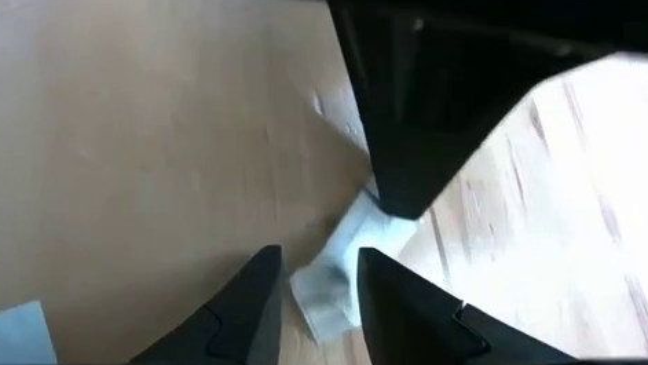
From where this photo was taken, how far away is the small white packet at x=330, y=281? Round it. 4in.
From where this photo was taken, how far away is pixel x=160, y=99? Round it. 4in.
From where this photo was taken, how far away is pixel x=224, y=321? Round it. 3in.
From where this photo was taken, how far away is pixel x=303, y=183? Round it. 4in.
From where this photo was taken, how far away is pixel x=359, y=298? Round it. 4in.
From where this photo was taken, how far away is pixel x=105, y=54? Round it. 3in.
